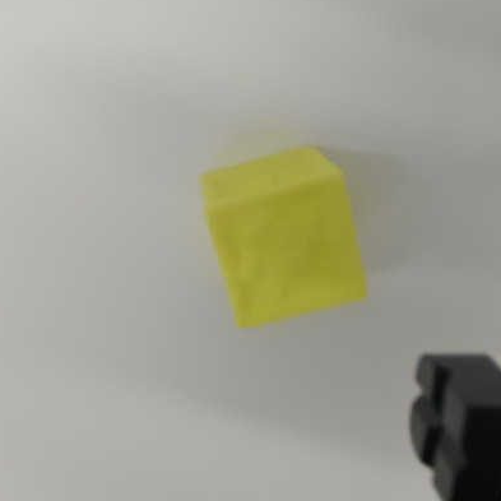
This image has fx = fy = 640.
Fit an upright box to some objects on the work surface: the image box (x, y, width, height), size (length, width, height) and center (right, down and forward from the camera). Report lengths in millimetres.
1. yellow cube: [201, 148, 165, 178], [59, 54, 49], [12, -9, 282] mm

